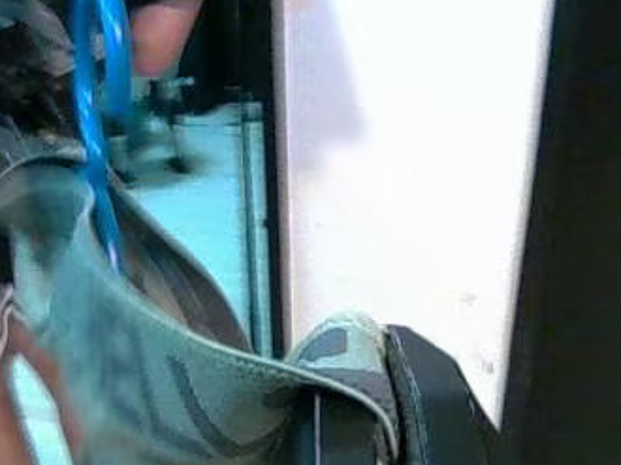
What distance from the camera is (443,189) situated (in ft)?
3.140

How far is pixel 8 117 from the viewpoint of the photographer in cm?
35.9

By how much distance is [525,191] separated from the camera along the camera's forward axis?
93.4 centimetres

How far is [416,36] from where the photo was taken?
0.909m

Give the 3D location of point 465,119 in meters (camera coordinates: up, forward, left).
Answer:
(0.137, 0.924, -0.188)

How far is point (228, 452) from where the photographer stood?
103 mm

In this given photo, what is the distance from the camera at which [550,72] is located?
882 mm

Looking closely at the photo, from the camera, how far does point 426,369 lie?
8.9 centimetres

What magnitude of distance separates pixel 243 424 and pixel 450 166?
2.873 ft

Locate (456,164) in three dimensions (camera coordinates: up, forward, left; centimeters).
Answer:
(8.4, 94.4, -18.1)

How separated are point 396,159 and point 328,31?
178mm

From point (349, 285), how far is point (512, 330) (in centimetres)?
22.5

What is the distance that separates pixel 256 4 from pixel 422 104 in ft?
0.758

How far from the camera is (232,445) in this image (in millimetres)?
101
